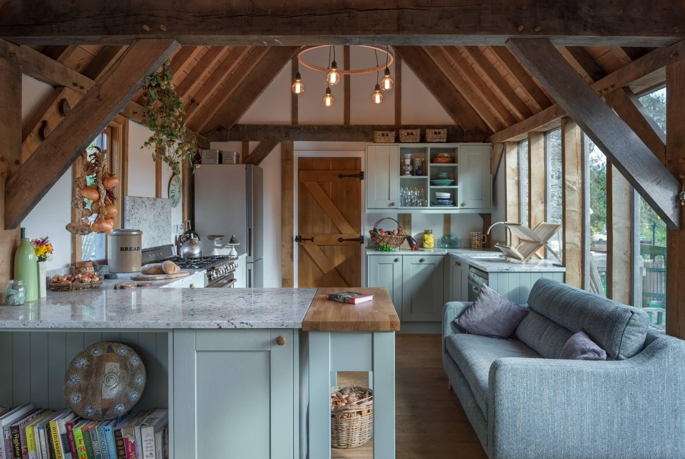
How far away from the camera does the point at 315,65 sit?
4.93m

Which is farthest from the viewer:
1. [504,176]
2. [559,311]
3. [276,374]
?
[504,176]

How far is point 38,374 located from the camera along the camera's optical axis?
2.39 meters

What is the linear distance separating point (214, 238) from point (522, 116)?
363 centimetres

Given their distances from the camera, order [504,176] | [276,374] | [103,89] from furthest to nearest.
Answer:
[504,176] → [103,89] → [276,374]

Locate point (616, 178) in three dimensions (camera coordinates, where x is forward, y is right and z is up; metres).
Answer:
(3.48, 2.01, 0.37)

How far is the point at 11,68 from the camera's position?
2678mm

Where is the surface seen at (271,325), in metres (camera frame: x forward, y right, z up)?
(2.06, -0.31, -0.42)

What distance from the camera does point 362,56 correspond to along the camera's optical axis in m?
6.40

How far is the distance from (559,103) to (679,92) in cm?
71

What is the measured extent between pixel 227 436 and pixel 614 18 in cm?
288

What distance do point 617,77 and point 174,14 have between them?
2.92m

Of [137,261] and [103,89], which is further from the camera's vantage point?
[137,261]

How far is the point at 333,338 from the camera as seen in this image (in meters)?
2.10

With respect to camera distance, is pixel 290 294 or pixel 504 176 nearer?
pixel 290 294

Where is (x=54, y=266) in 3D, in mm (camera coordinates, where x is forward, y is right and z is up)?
(3334, -2023, -262)

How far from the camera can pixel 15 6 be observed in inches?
102

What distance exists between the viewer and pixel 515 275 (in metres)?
4.21

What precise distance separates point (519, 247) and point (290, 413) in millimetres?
3423

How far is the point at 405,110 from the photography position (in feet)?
21.0

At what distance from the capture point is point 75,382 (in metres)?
2.18

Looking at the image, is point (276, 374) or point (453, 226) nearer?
point (276, 374)

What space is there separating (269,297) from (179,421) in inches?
31.4
